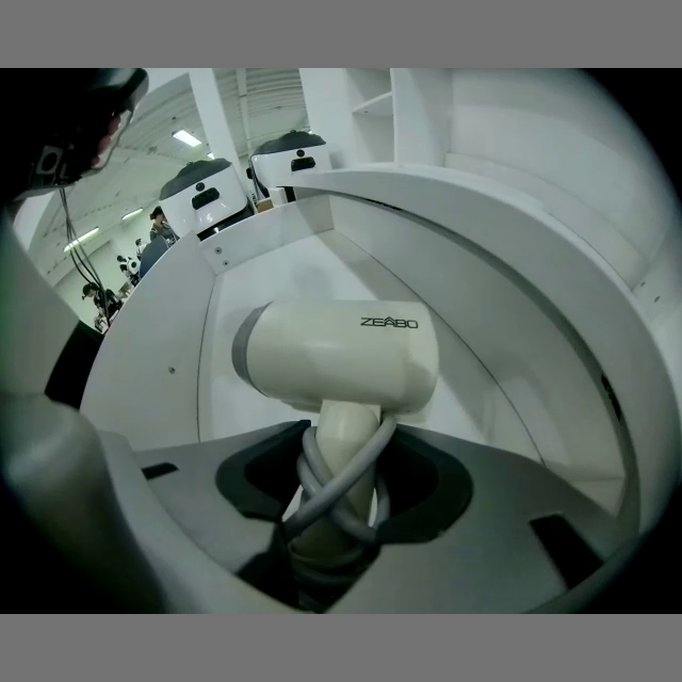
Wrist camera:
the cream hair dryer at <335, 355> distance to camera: 8.5 cm
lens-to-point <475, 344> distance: 13.4 cm
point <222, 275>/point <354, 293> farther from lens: Point <222, 275>
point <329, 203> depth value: 28.0 cm
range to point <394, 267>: 20.7 cm
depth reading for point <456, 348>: 14.7 cm
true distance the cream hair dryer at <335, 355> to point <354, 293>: 14.3 cm
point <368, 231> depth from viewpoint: 22.0 cm
